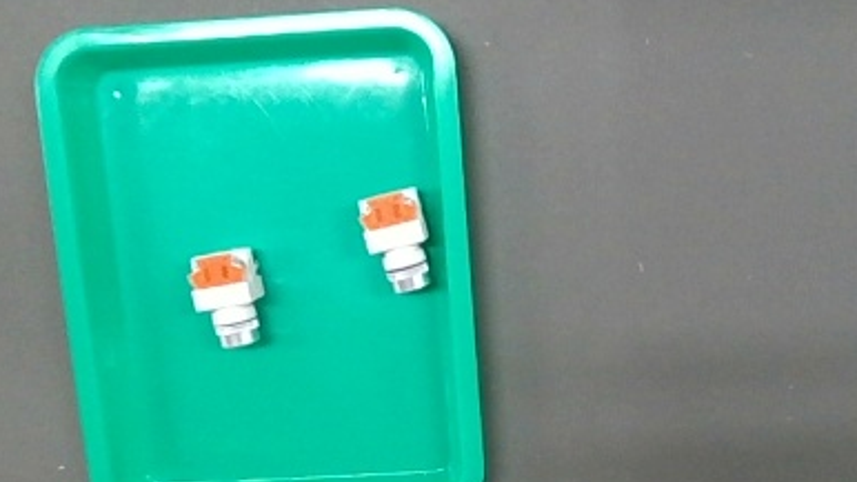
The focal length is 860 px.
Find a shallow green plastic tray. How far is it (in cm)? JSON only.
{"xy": [205, 136], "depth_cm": 56.6}
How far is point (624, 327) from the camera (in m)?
0.581
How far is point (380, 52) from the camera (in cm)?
55.4
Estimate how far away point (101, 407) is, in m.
0.567
